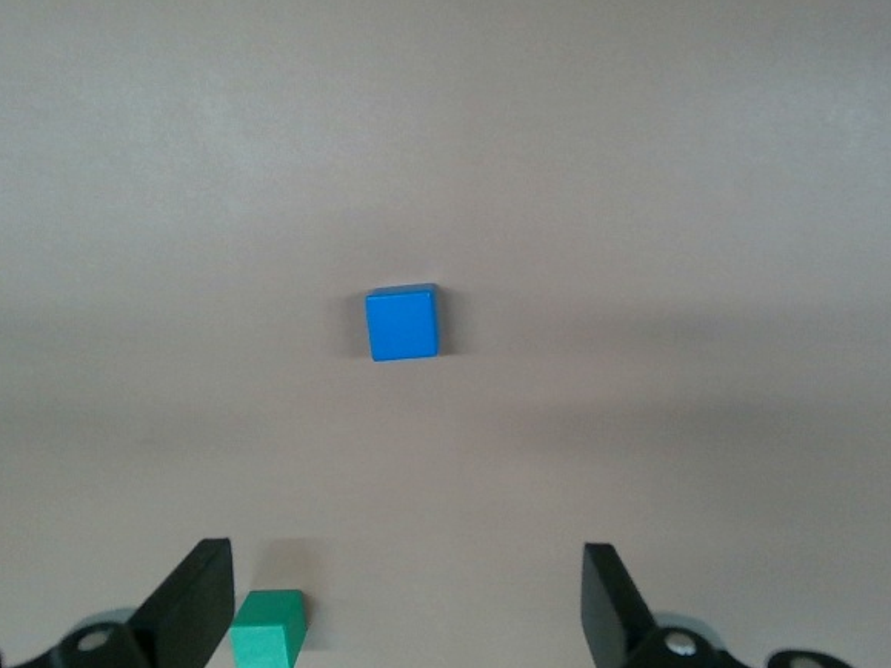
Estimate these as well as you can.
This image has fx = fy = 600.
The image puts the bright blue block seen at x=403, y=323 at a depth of 44.3 cm.
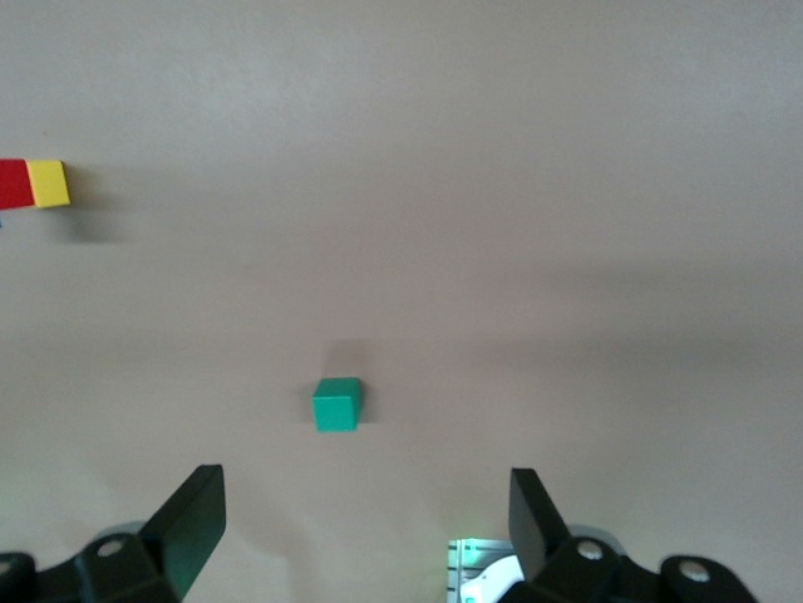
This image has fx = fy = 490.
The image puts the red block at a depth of 50.3 cm.
